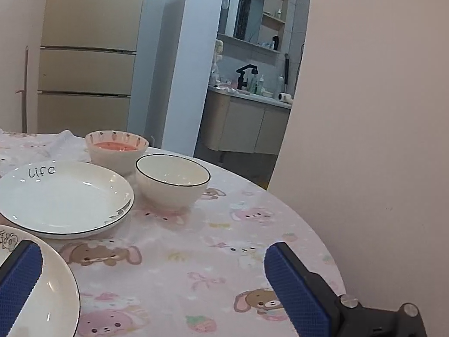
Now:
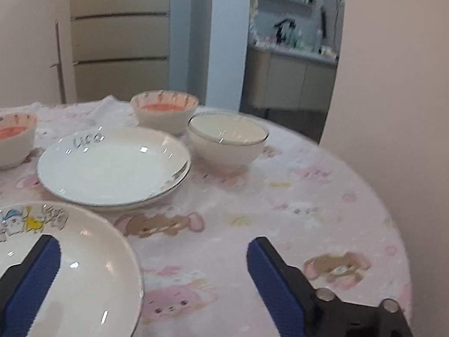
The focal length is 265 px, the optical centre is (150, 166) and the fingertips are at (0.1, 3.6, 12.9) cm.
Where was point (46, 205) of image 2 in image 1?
out of view
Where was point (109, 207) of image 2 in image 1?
[56, 235]
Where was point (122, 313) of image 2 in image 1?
[60, 330]
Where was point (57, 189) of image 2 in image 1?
[10, 214]
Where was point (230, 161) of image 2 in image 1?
[173, 201]
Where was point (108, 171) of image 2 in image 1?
[57, 203]
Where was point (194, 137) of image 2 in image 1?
[140, 177]
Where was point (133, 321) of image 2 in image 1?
out of view
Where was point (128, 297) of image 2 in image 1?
[66, 317]
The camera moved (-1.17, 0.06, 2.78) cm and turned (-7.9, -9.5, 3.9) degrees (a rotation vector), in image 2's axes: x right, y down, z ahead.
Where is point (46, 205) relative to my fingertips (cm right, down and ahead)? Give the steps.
Same point in image 1: out of view, so can't triangulate
Estimated depth ≈ 25.7 cm
Right of the camera ≈ -10.8 cm
Down from the camera ≈ 4.0 cm
From the fingertips = (right, down, depth) - fingertips = (-10.8, 4.0, 25.7) - (0.1, 3.6, 12.9) = (-10.9, 0.4, 12.8) cm
Between the fingers? no
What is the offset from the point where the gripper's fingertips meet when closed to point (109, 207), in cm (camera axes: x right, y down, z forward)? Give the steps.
Same point in image 1: (56, 235)
Lens distortion: small
Corrected for the turn = (56, 235) rotated by (7.9, 9.5, -3.9) degrees = (108, 199)
Parallax in y = 199 - 207 = -8 px, too small to triangulate
Estimated depth ≈ 26.5 cm
Right of the camera = (x - centre x) · depth / focal length = (109 - 150) · 26.5 / 265 = -4.1 cm
Down from the camera = (y - centre y) · depth / focal length = (207 - 166) · 26.5 / 265 = 4.1 cm
From the fingertips = (right, down, depth) - fingertips = (-4.1, 4.1, 26.5) - (0.1, 3.6, 12.9) = (-4.2, 0.5, 13.6) cm
Between the fingers? no
